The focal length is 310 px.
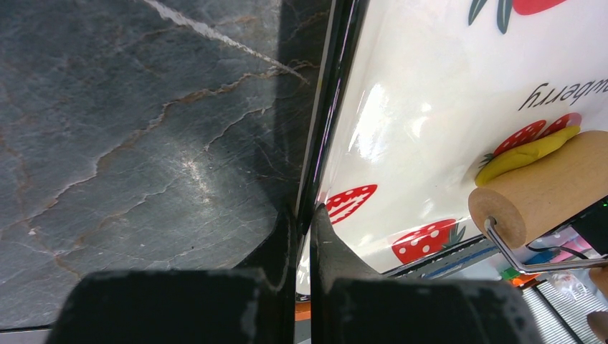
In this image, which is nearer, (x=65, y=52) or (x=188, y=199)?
(x=65, y=52)

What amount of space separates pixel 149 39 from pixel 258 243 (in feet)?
0.391

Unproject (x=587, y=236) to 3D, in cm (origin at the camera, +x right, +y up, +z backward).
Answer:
(39.6, -8.9, -43.8)

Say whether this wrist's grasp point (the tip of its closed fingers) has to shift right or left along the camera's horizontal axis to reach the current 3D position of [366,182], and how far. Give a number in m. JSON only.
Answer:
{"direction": "right", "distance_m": 0.030}

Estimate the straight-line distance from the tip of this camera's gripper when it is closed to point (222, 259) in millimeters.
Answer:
55

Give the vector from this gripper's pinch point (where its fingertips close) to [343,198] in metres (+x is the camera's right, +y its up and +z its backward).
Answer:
(0.020, 0.005, -0.009)

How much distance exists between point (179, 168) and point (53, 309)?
10.4 cm

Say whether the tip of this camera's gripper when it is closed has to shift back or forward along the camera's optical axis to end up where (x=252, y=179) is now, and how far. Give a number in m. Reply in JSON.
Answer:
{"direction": "back", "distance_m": 0.025}

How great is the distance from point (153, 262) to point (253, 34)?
0.378 ft

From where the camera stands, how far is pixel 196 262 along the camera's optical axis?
158 millimetres

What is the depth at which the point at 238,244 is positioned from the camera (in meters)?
0.161

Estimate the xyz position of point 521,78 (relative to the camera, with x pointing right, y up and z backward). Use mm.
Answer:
(95, 42, -137)

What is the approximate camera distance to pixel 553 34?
121 millimetres

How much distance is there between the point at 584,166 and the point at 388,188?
0.118m

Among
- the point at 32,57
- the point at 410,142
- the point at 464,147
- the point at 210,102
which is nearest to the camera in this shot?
the point at 32,57

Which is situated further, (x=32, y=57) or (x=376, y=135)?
(x=376, y=135)

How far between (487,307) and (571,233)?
1.920ft

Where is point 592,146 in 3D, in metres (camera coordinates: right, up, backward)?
(0.170, 0.016, -0.185)

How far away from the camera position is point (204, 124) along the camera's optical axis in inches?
3.71

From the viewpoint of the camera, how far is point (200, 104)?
0.290 ft

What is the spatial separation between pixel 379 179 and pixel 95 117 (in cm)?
12.2

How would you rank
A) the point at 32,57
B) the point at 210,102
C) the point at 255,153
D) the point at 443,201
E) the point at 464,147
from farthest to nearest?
1. the point at 443,201
2. the point at 464,147
3. the point at 255,153
4. the point at 210,102
5. the point at 32,57

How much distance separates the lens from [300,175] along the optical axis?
134 millimetres

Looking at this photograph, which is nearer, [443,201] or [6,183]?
[6,183]

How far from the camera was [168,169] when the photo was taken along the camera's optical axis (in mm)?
103

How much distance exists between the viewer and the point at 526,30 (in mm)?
113

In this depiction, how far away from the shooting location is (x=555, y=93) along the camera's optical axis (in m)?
0.161
